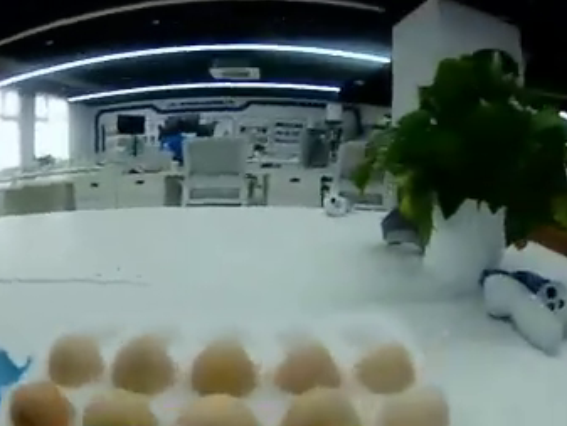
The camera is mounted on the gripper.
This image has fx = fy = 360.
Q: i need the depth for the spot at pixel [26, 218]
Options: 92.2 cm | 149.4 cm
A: 92.2 cm
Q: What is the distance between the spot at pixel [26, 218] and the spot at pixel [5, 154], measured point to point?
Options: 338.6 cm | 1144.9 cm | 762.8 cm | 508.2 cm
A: 508.2 cm
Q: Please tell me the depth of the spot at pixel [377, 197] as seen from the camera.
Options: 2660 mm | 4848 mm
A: 2660 mm
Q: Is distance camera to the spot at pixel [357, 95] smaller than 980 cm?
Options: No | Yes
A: Yes
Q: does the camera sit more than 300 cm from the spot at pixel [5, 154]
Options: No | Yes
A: Yes
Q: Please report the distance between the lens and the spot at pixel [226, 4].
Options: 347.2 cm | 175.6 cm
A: 347.2 cm
